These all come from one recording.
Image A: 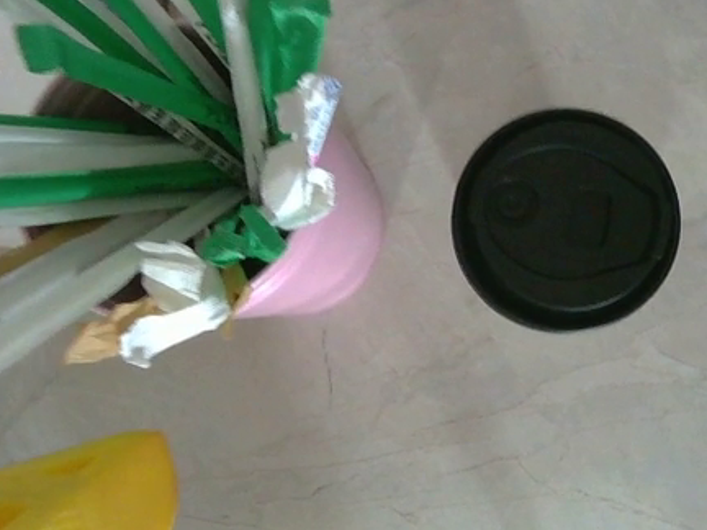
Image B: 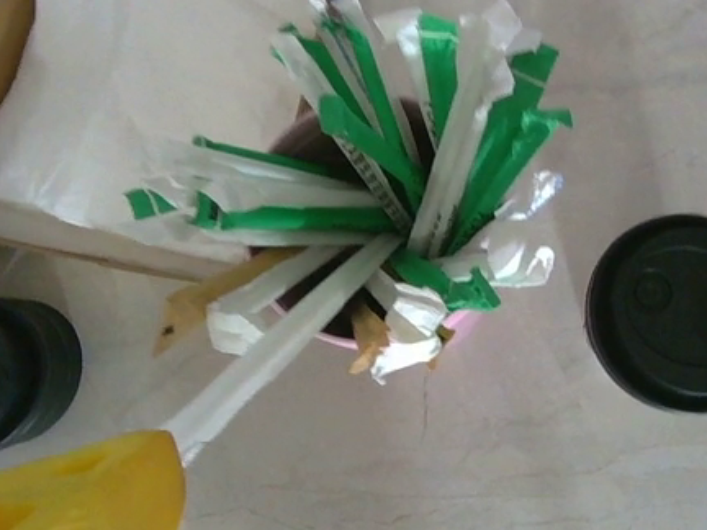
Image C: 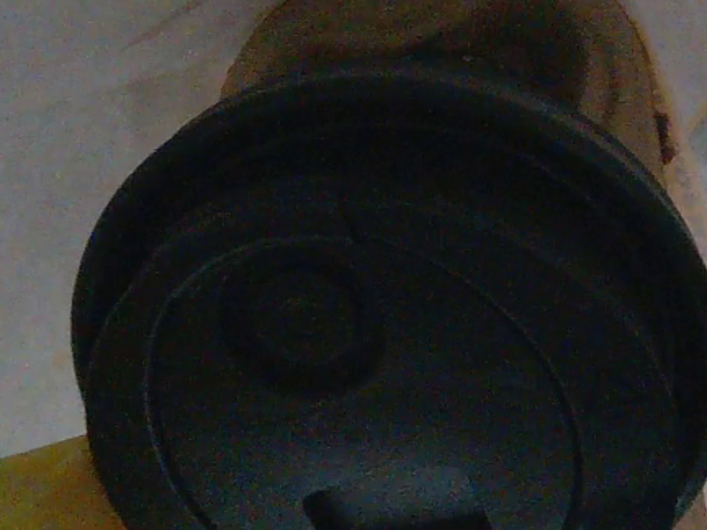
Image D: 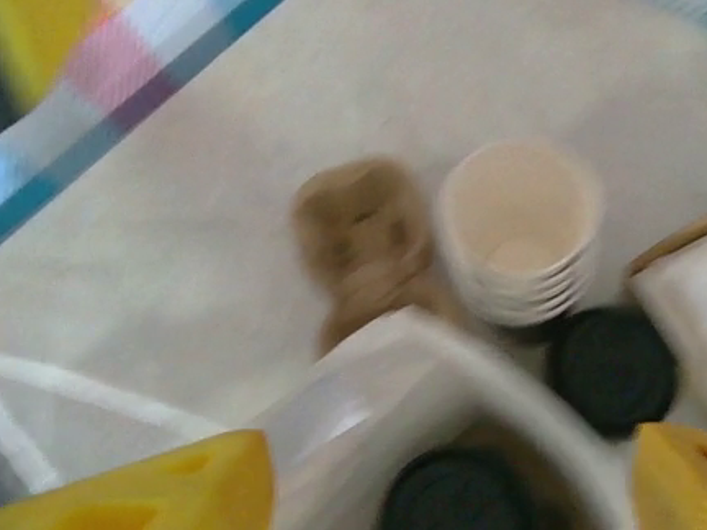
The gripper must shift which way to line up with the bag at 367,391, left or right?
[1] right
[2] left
[2] left
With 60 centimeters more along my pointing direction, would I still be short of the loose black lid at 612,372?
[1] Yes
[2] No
[2] No
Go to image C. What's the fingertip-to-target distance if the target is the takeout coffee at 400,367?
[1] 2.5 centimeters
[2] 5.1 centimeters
[1] 2.5 centimeters
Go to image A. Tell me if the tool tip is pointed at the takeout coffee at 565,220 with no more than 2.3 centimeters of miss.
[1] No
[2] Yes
[1] No
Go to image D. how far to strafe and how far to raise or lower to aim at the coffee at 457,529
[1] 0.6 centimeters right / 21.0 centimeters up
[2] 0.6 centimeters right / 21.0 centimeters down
[2] 0.6 centimeters right / 21.0 centimeters down
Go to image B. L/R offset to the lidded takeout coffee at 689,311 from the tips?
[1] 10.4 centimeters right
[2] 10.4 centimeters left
[1] 10.4 centimeters right
